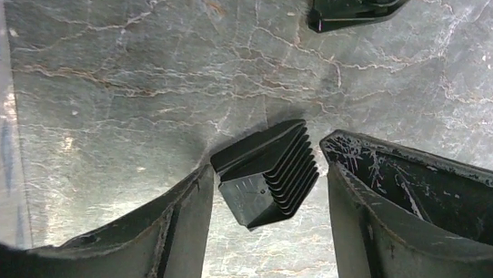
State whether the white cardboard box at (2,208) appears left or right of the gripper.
left
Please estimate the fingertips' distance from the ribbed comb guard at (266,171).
~0.2 centimetres
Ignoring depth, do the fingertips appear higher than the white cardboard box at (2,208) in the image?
yes
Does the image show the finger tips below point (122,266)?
no
